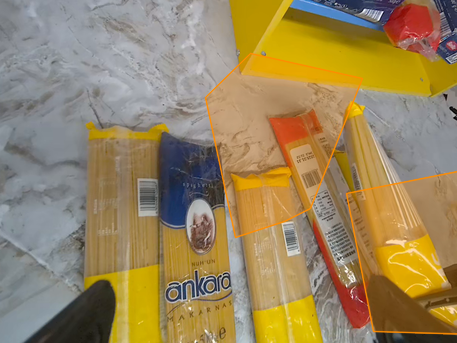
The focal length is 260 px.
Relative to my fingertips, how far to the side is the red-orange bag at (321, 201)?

11.6 cm right.

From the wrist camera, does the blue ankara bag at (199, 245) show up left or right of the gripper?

Left.

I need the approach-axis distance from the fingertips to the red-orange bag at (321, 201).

~23.5 cm.

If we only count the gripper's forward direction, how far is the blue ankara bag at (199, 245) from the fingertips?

~14.4 cm.

